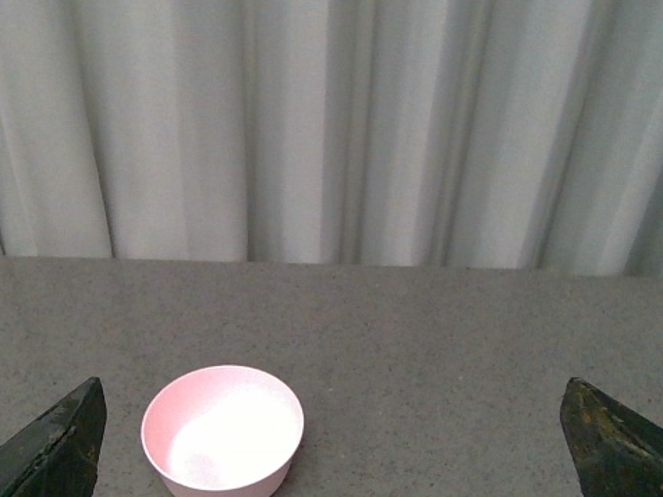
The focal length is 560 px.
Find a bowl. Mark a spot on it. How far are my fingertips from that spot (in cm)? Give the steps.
Where the fingertips would meet: pixel (321, 391), depth ≈ 10.0 cm
Bowl: pixel (224, 436), depth ≈ 46.3 cm
Ahead = object depth - fingertip depth = 46.3 - 10.0 = 36.3 cm
Right of the fingertips ≈ -5.2 cm
Down from the fingertips ≈ 11.9 cm
Total distance = √(ahead² + right² + down²) = √(36.3² + (-5.2)² + 11.9²) = 38.6 cm
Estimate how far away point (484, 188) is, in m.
0.701
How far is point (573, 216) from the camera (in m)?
0.719
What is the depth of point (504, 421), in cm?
48.2
